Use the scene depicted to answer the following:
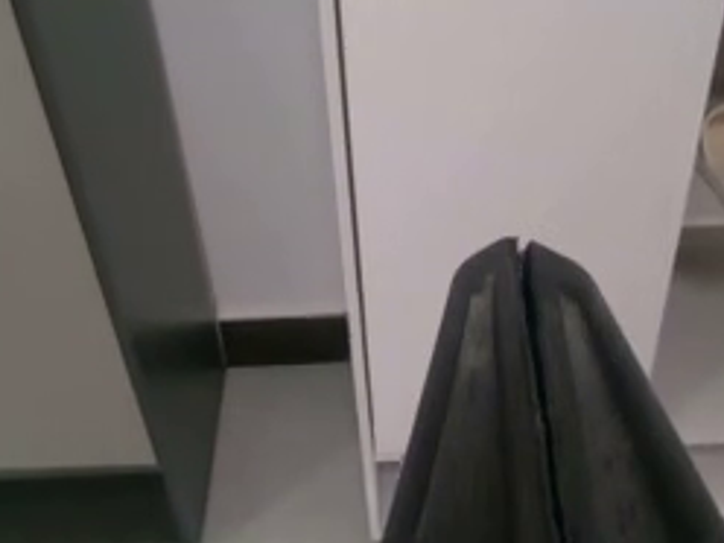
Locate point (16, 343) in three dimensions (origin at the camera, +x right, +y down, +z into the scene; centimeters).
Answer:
(-32.0, 6.7, 90.8)

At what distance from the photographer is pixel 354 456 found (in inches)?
48.71

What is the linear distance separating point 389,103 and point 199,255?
22.13 inches

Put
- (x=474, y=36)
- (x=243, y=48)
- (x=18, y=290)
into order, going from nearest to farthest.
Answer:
(x=474, y=36) → (x=18, y=290) → (x=243, y=48)

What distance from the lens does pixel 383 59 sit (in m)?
0.709

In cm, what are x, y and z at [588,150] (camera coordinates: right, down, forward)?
(18.3, -9.8, 77.3)

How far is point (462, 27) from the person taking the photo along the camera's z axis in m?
0.695

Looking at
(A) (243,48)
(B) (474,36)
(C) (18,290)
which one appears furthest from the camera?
(A) (243,48)

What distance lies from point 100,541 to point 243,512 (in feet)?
0.555

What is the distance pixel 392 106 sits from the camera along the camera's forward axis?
736 mm

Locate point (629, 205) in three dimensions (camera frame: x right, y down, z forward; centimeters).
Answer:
(22.9, -5.6, 81.3)

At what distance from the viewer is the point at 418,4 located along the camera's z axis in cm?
68.1

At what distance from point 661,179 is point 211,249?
26.21 inches

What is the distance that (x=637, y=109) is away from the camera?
74.8cm

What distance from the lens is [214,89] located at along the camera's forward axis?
3.682ft

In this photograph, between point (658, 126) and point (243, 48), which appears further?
point (243, 48)

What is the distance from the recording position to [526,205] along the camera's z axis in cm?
80.7

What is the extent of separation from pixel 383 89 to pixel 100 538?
0.693m

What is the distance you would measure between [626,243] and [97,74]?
19.01 inches

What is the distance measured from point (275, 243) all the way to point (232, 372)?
0.682ft

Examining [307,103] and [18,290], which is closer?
[18,290]

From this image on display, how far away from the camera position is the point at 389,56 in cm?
70.7
